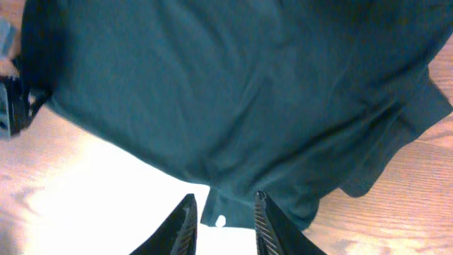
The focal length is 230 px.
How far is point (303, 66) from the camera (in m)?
0.326
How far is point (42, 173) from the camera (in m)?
0.371
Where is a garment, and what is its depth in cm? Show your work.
Location: (267, 95)
Endpoints: (60, 114), (446, 114)
Span in pixels = 446 − 60 = 386 px
True span ≈ 57.5 cm
Depth = focal length × true span ÷ span in pixels = 230 × 57.5 ÷ 386 = 34.3 cm
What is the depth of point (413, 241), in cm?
37.3
